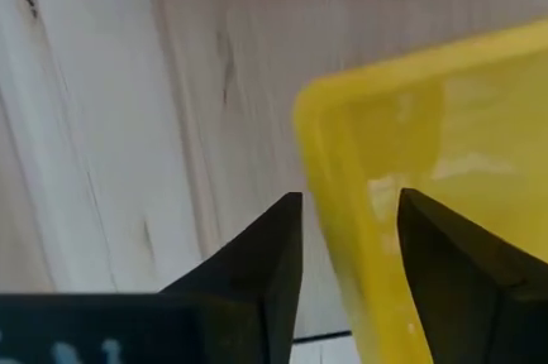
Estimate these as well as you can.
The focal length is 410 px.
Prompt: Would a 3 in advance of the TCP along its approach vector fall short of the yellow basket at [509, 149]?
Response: Nope

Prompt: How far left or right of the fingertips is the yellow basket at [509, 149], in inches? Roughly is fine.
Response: Looks like 3 in to the right.

